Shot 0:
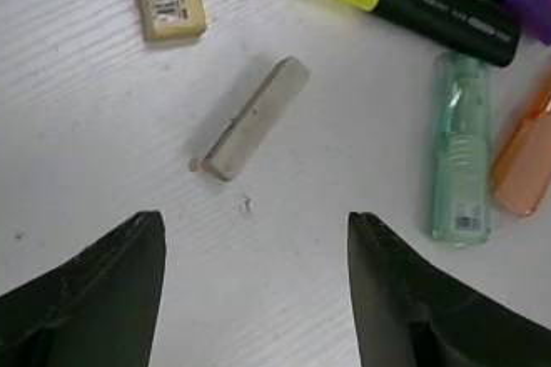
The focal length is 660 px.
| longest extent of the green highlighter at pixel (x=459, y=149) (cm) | 8.5 |
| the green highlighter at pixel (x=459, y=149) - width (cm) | 2.6 |
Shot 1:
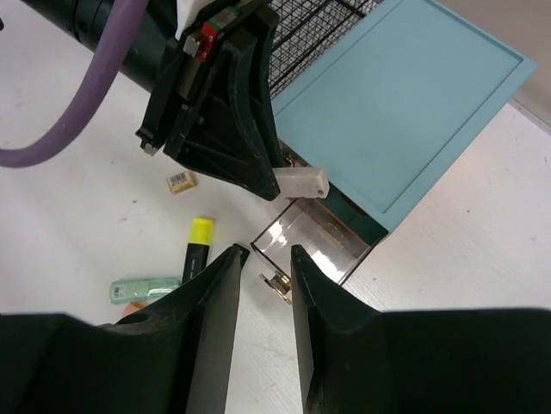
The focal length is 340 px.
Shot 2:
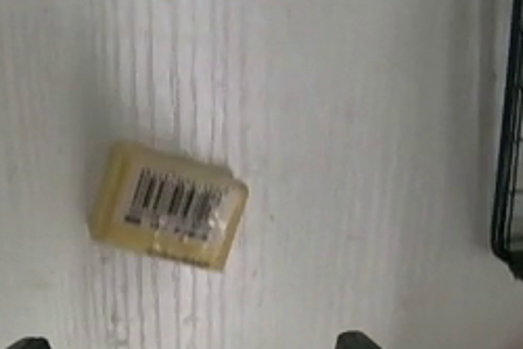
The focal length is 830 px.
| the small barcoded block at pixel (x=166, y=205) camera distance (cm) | 19.0 |
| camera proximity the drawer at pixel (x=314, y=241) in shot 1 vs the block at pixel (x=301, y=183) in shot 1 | block |
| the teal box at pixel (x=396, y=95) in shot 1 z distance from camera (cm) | 32.3 |
